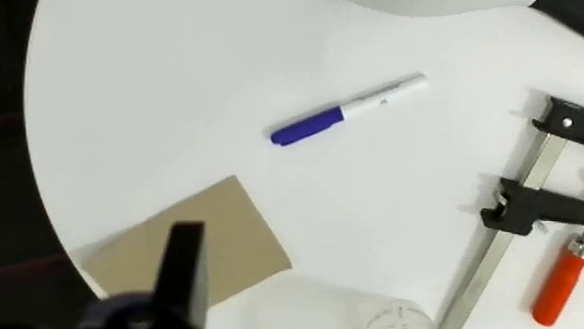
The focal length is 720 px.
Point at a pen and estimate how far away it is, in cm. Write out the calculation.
Position in the image: (377, 97)
Edge pixels: (272, 141), (426, 77)
Apparent size = √((426 − 272)² + (141 − 77)²) = 167 px
Physical size ≈ 13.7 cm
Distance = focal length × physical size / apparent size = 720 × 13.7 / 167 = 59.1 cm
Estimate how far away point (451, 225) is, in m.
0.653
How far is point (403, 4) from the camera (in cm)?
55.0
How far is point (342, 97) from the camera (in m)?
0.599
